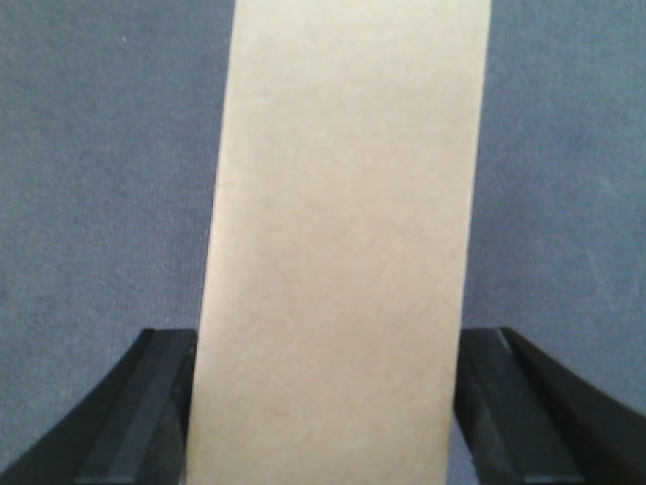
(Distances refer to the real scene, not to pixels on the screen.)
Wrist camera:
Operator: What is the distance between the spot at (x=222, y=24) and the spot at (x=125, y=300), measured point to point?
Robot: approx. 0.147 m
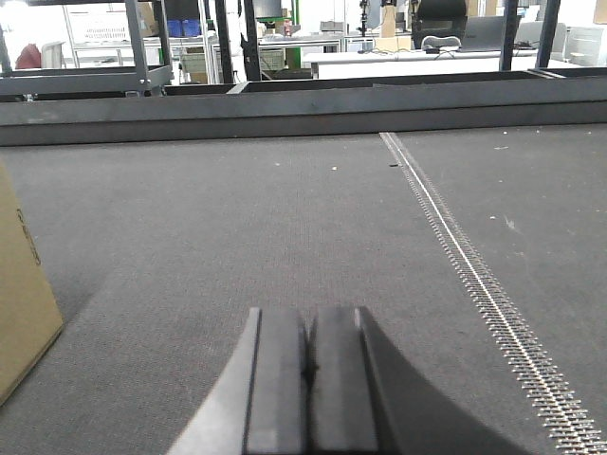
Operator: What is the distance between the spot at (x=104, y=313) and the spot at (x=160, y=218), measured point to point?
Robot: approx. 0.198 m
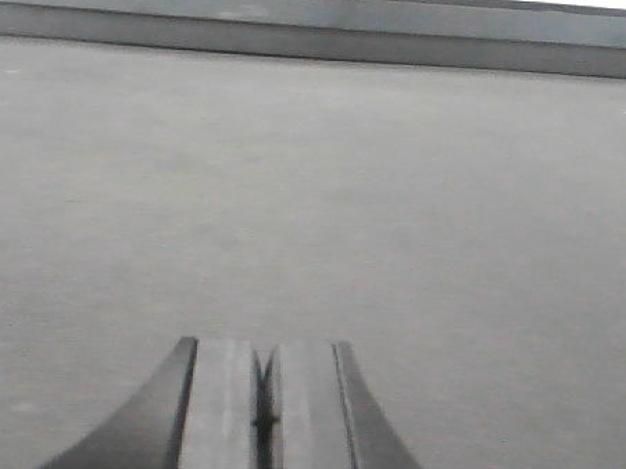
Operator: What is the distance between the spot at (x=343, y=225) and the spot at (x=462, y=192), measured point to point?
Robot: approx. 0.134 m
